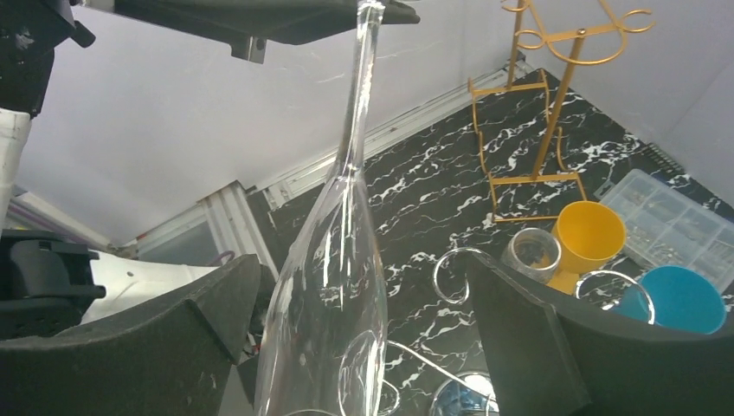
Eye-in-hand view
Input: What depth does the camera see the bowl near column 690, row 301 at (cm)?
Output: Roughly 44.8 cm
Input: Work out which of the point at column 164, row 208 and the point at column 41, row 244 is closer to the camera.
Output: The point at column 41, row 244
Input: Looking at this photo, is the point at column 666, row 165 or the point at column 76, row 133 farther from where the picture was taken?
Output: The point at column 666, row 165
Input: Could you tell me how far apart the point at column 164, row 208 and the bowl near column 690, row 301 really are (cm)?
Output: Roughly 88.0 cm
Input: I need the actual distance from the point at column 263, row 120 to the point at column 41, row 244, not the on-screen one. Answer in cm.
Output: Roughly 45.1 cm
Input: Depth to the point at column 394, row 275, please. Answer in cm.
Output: Roughly 66.1 cm
